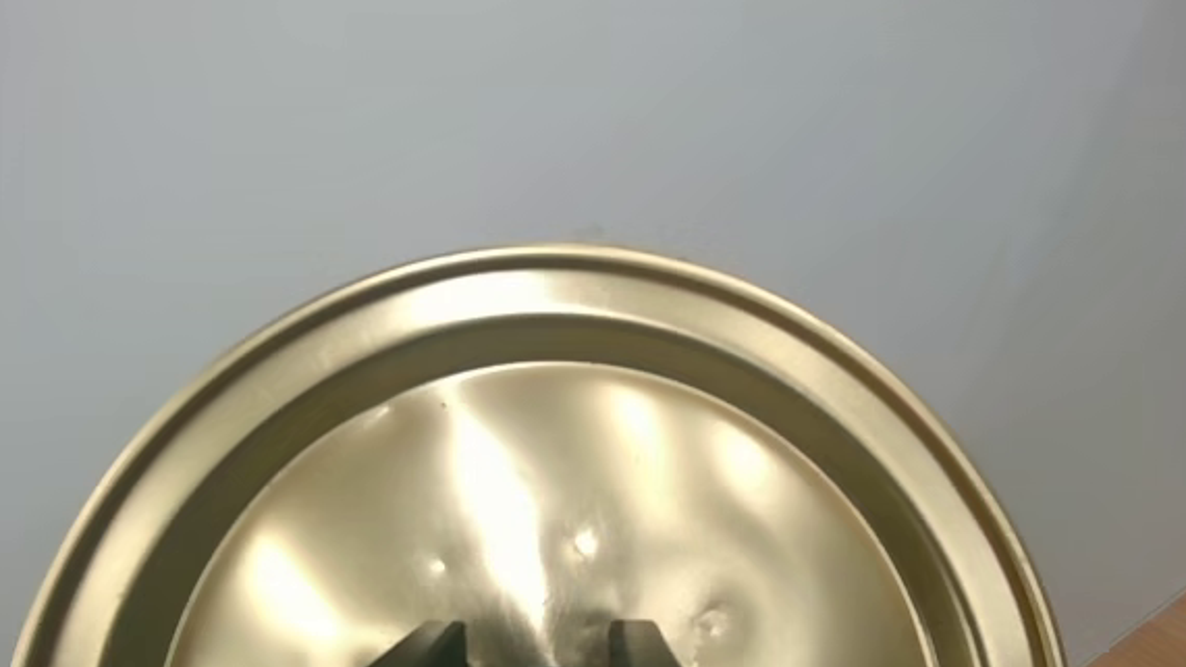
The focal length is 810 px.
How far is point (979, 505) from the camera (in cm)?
13.0
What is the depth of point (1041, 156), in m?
0.43
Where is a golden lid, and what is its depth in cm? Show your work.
Location: (777, 557)
Edge pixels: (78, 521), (1049, 622)
Size in the image = sqrt((1049 - 78)**2 + (622 - 521)**2) = 976 px
Real size ~ 16.0 cm
Depth = focal length * real size / size in the image = 810 * 16.0 / 976 = 13.3 cm
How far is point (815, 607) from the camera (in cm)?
14.0
